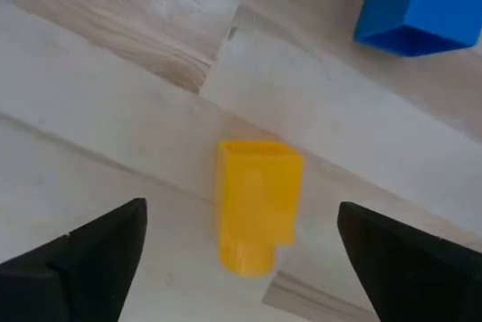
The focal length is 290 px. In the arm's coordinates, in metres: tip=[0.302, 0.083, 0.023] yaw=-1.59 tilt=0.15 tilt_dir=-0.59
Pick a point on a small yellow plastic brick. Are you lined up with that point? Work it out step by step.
Small yellow plastic brick: pixel (259, 165)
Spot straight below the gripper: (242, 205)
Offset right in the image ≈ 0.006 m
Offset up in the image ≈ 0.016 m
Image right, in the arm's axes = (cos(yaw), sin(yaw)) = (cos(-1.59), sin(-1.59)) = (-0.019, -1.000)
Image up, in the arm's axes = (-sin(yaw), cos(yaw)) = (1.000, -0.019)
Move = offset right × image right + offset up × image up = 0.006 × (-0.019, -1.000) + 0.016 × (1.000, -0.019) = (0.016, -0.006) m
New position = tip + move = (0.302, 0.083) + (0.016, -0.006) = (0.318, 0.077) m
Length of the move = √(0.016² + (-0.006)²) = 0.017 m
Lined up (within 0.02 m)? 0.017 < 0.02, so yes
